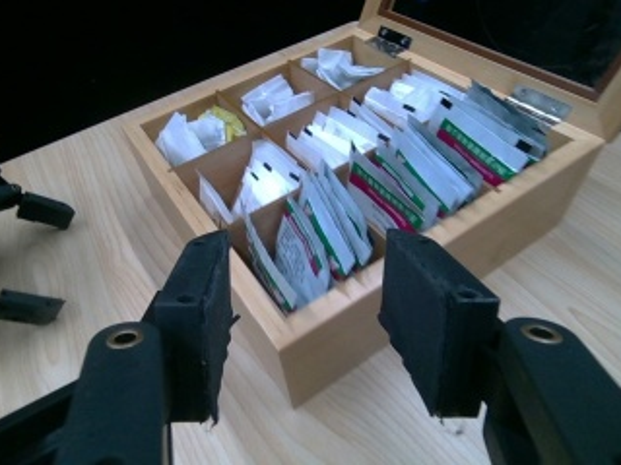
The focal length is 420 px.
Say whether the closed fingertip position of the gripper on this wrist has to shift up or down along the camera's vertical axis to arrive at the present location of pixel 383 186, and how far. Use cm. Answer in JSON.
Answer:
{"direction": "up", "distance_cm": 3.2}

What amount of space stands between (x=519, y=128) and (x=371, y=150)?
0.084 meters

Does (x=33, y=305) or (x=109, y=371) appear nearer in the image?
(x=109, y=371)

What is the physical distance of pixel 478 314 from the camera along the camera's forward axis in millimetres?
74

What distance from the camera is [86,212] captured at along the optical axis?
0.357m

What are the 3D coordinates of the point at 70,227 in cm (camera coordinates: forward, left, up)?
(34.7, 20.7, 0.4)

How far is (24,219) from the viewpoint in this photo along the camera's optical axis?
1.057 feet

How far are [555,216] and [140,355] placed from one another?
307 millimetres

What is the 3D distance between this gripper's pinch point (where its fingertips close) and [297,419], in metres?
0.157

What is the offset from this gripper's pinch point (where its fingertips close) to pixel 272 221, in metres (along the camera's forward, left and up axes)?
(0.136, 0.021, 0.013)

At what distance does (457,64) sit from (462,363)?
302 mm

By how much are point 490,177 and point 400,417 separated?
0.143 metres

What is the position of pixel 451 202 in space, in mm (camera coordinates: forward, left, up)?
(224, -72, 16)

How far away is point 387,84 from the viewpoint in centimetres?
33.9

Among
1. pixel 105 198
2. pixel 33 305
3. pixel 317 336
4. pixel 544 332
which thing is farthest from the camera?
pixel 105 198

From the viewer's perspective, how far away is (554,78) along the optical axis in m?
0.282

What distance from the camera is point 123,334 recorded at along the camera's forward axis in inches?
2.63

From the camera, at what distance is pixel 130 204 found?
1.180 feet

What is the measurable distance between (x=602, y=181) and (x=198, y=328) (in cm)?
37.1

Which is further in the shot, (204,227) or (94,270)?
(94,270)

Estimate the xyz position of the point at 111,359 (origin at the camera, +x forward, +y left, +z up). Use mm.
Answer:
(61, 30, -19)

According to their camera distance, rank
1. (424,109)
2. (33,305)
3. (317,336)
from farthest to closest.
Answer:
(424,109) → (33,305) → (317,336)

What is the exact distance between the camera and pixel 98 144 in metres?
0.423

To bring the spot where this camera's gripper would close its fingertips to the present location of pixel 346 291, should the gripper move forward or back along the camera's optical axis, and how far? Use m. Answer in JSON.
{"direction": "forward", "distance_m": 0.088}

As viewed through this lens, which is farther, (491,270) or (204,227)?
(491,270)

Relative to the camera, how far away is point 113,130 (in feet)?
1.440

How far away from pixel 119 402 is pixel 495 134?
25.2cm
